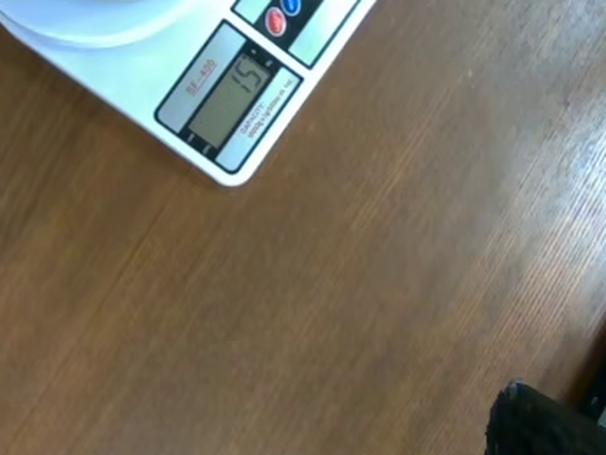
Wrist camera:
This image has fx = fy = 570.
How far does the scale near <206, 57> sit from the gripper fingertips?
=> About 24.7 cm.
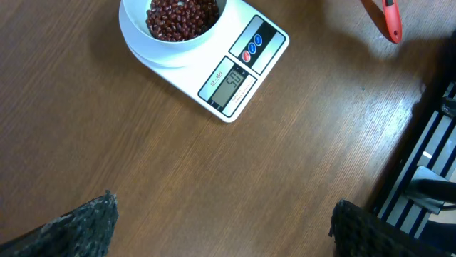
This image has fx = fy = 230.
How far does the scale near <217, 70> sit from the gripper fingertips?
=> About 24.9 cm.
